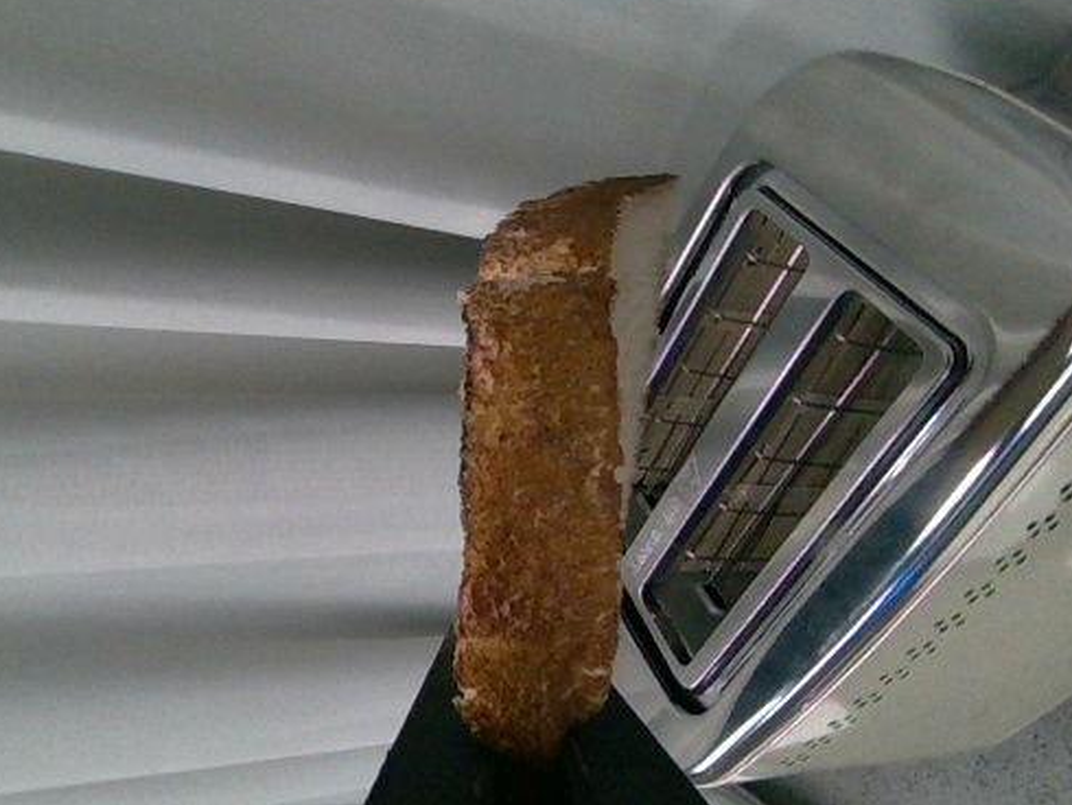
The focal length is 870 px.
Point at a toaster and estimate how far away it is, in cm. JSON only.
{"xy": [867, 554], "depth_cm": 24.4}
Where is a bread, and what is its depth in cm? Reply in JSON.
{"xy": [561, 307], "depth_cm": 7.7}
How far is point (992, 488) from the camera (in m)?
0.219
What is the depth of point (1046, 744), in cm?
36.9
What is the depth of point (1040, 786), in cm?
37.0
